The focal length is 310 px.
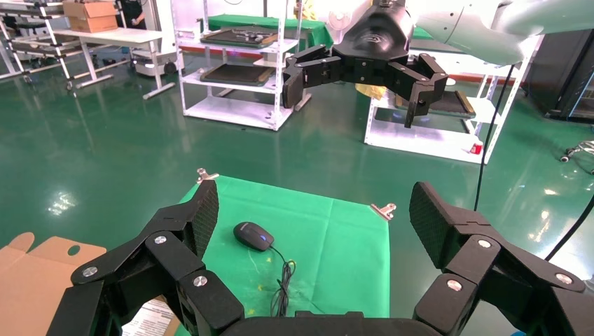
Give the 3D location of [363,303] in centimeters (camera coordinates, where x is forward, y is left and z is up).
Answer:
(63.6, -13.8, -27.7)

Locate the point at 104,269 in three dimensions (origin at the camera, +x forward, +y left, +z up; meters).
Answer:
(0.092, 0.059, -0.030)

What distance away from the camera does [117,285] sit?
9.2cm

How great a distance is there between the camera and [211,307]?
0.255ft

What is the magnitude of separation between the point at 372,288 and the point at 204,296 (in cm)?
65.3

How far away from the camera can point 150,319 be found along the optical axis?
57.4 centimetres

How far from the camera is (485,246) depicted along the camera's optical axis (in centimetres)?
10.2

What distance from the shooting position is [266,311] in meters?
0.606

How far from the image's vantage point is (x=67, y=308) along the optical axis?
7.7 cm

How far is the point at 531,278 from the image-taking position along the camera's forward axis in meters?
0.094

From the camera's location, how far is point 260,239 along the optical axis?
731 mm

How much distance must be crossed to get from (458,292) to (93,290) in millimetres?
100

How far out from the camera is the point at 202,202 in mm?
133

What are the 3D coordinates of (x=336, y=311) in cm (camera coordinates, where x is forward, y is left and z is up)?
(61.4, -7.8, -28.4)
